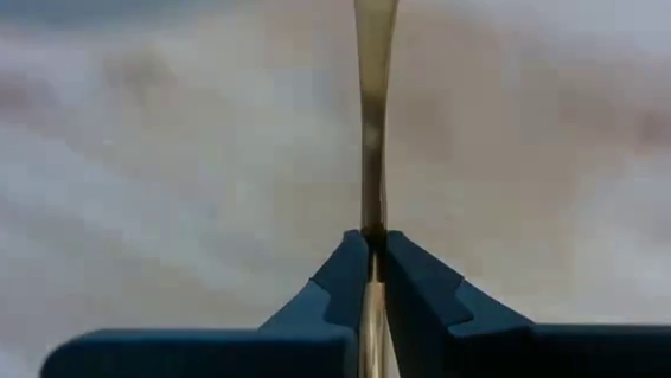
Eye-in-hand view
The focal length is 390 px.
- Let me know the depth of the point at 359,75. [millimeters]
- 126mm
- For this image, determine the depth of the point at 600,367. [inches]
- 1.3in
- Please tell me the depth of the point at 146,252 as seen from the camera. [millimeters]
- 151mm
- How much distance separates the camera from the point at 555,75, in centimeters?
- 11.6cm
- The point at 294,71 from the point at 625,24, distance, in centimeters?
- 10.2cm
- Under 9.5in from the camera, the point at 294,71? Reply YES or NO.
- YES
